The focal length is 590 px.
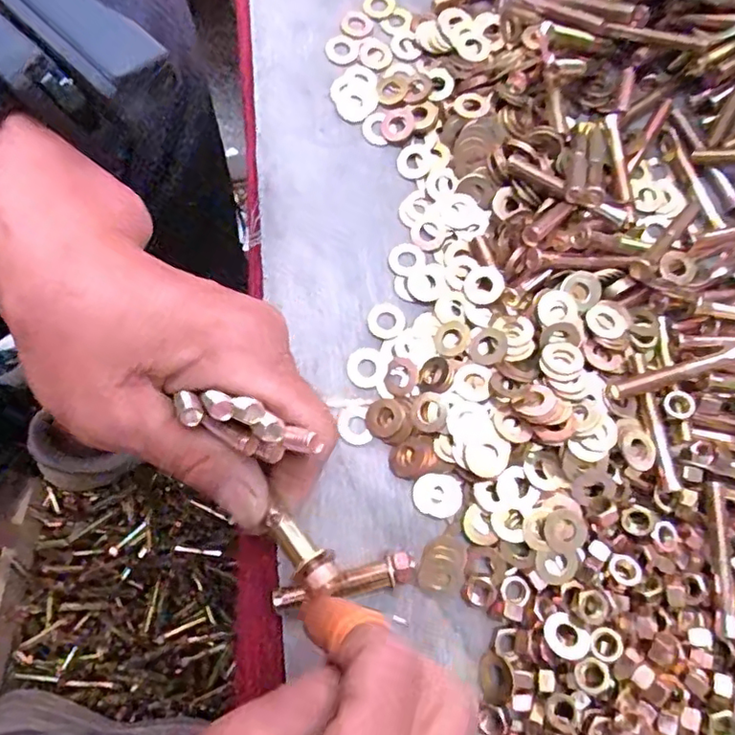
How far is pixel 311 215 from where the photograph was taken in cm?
27.1

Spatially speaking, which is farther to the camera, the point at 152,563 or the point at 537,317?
the point at 152,563

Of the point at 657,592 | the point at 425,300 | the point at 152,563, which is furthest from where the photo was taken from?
the point at 152,563

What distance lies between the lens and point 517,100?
271 millimetres

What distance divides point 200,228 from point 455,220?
11.6cm

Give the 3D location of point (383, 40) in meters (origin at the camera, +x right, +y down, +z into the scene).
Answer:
(0.008, -0.166, 0.298)

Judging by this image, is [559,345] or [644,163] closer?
[559,345]

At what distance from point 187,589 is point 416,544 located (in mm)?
411

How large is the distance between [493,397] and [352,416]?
60 mm

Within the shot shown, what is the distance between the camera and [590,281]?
0.830ft

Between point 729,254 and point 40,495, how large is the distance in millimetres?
651

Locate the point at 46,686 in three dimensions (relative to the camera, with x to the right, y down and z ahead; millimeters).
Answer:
(-309, 307, 564)

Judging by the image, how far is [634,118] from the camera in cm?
28.7

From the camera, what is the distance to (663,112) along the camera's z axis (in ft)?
0.954

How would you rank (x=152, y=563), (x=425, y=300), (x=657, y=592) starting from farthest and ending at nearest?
(x=152, y=563) > (x=425, y=300) > (x=657, y=592)

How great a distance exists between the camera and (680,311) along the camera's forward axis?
0.256m

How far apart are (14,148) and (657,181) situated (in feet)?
0.897

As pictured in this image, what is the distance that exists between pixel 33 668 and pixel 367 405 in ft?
1.756

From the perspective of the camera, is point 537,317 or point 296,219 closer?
point 537,317

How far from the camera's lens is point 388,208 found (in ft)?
0.908

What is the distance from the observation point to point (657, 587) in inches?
8.85

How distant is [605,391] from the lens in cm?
23.7

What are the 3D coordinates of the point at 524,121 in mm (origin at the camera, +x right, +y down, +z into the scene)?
(72, -113, 270)
